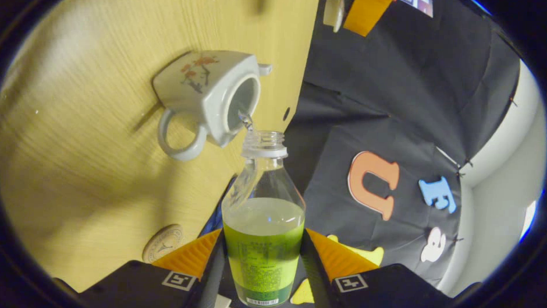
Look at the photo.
**Question:** between the spot at pixel (297, 218) and the spot at pixel (353, 267) which is further from camera
**Answer:** the spot at pixel (297, 218)

**Question:** Find the real distance, not the image one, between the spot at pixel (370, 169) and the spot at pixel (370, 74).
**Answer:** 0.526m

**Question:** Let me know whether the spot at pixel (370, 74) is farther from the camera than 0.3m. Yes or no?
**Answer:** yes

